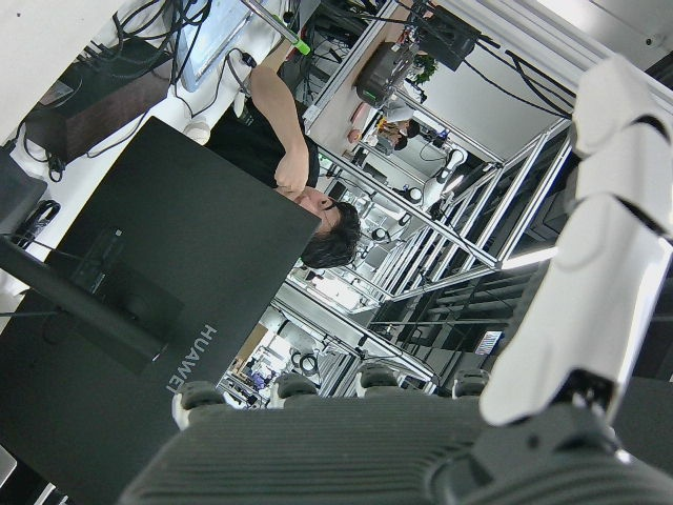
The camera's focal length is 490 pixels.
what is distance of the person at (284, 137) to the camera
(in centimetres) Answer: I'd estimate 118.4 centimetres.
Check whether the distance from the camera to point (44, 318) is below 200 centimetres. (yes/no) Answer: Yes
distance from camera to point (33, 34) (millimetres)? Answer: I'd say 489 millimetres.
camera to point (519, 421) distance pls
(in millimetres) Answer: It's 82 millimetres away.
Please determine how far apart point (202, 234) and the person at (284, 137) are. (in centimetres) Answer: Around 54.6 centimetres, point to point.
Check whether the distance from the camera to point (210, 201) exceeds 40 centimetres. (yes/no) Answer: Yes
